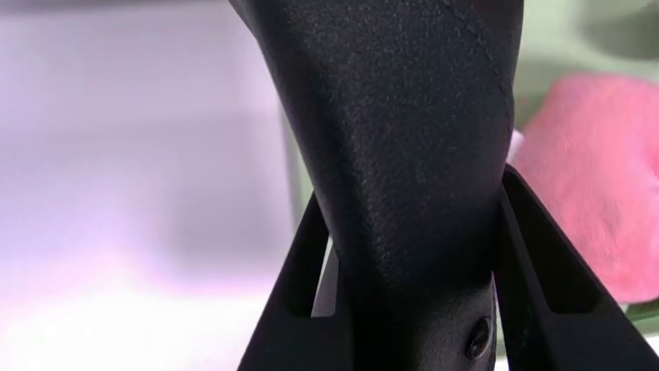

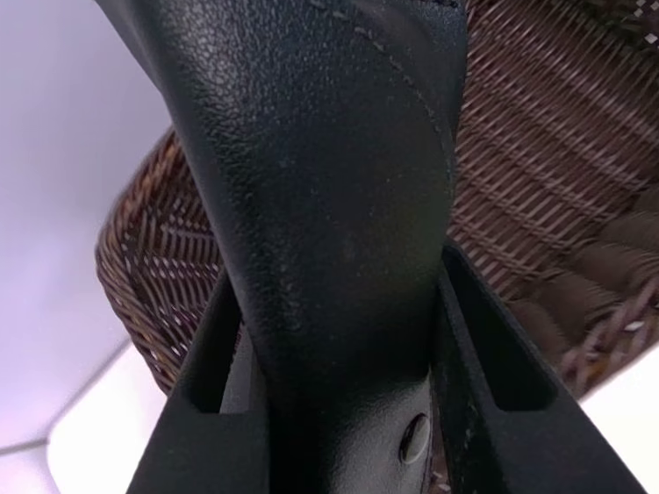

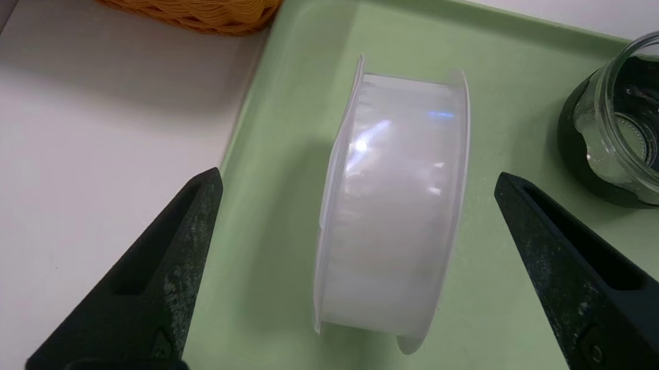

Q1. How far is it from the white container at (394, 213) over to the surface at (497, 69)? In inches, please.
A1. 6.4 in.

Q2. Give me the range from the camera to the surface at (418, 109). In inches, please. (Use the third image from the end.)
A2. 3.1 in.

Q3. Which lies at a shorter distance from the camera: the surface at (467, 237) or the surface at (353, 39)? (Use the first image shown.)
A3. The surface at (353, 39).

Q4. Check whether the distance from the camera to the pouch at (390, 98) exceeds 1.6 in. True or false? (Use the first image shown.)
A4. True.

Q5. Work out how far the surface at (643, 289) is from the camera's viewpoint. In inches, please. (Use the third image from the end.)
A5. 8.0 in.

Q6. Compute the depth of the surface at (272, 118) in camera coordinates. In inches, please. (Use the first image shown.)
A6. 11.2 in.

